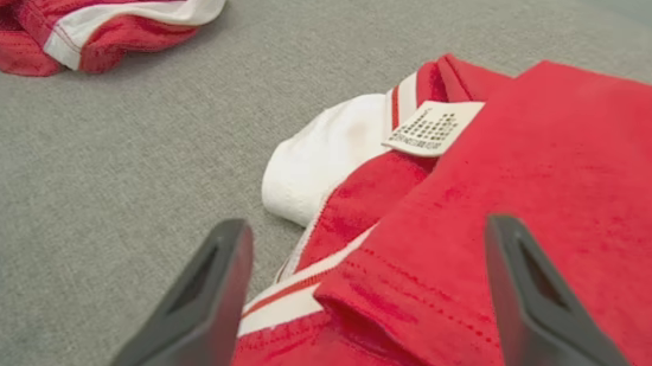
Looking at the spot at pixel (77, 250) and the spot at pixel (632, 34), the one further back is the spot at pixel (632, 34).
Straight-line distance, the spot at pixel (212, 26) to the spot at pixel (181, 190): 148 millimeters.
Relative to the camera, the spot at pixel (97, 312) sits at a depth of 209 millimeters.
